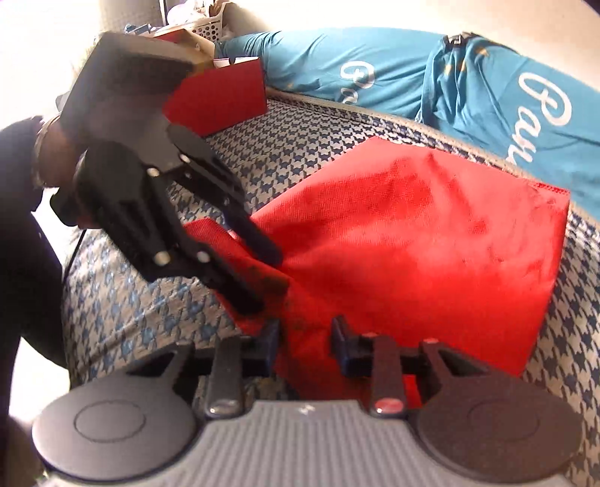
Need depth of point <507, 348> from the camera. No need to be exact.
134 mm.
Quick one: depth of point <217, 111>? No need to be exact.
419 mm.
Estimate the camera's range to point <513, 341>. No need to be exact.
136 mm.
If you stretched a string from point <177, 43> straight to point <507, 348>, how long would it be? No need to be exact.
950 mm.
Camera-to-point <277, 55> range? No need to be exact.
518 mm.
